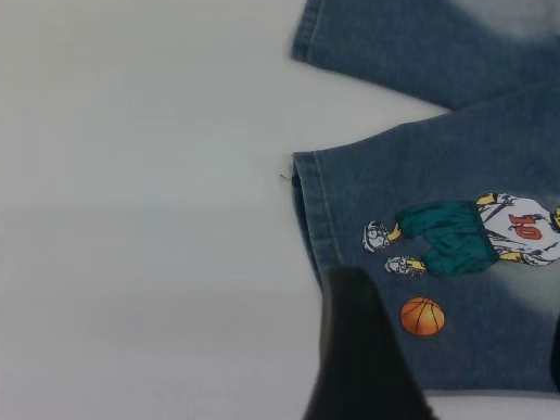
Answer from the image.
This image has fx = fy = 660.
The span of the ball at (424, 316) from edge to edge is 28 mm.
